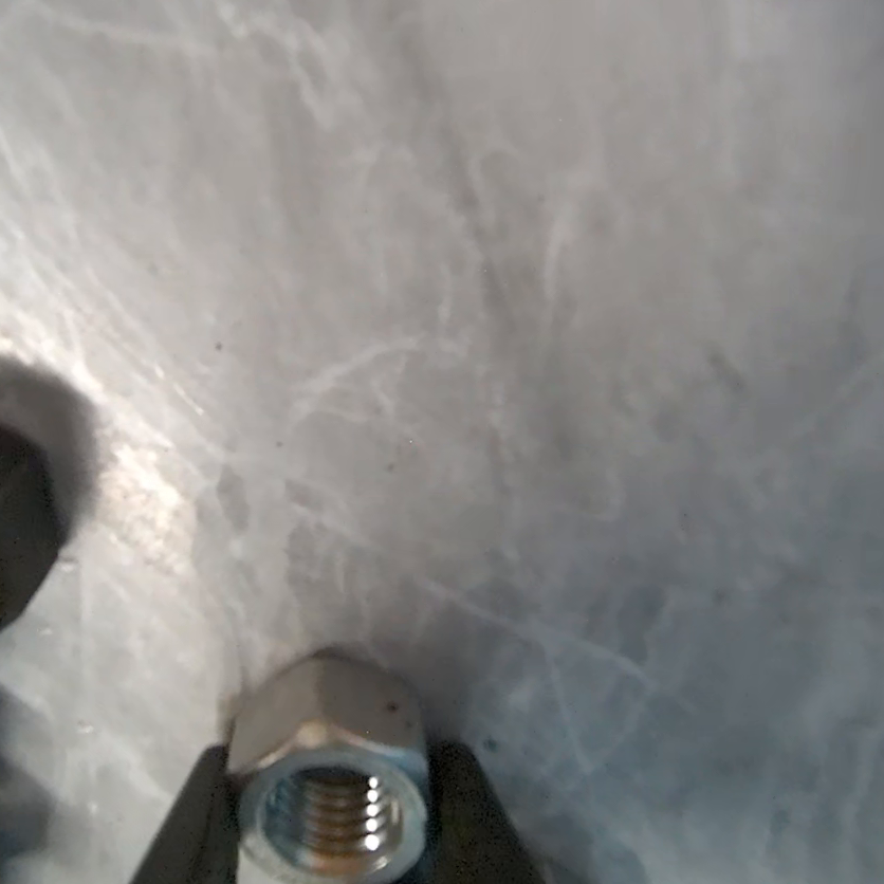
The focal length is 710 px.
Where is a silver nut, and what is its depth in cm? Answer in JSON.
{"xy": [327, 732], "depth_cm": 8.0}
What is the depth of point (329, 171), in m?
0.071
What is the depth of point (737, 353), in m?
0.074
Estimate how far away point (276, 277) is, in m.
0.075
